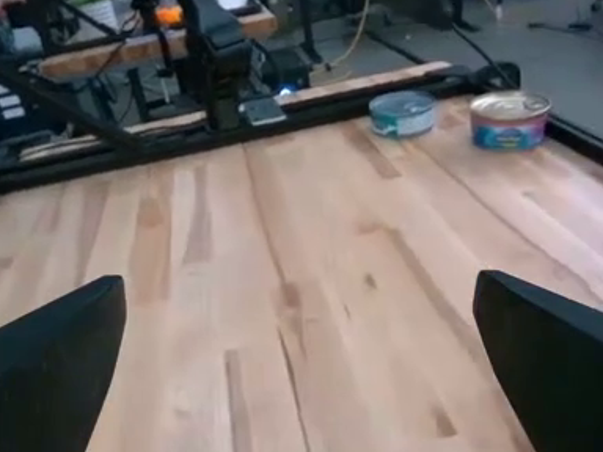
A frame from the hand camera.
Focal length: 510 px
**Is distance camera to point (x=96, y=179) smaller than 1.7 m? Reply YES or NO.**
YES.

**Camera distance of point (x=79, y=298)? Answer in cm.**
8.9 cm.

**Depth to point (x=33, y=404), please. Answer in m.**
0.069 m.

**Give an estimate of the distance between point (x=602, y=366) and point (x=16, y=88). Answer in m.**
0.735 m.

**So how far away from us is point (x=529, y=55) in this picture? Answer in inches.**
143.0 in.

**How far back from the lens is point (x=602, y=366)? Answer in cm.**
7.7 cm.

